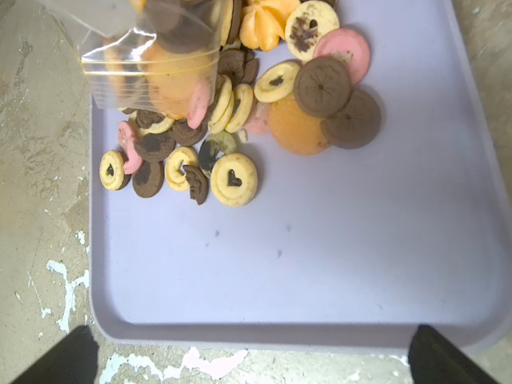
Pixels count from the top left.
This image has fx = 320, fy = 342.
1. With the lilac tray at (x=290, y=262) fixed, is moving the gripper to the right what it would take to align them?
Yes
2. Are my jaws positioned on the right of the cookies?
No
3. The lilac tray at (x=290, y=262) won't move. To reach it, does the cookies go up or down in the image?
Down
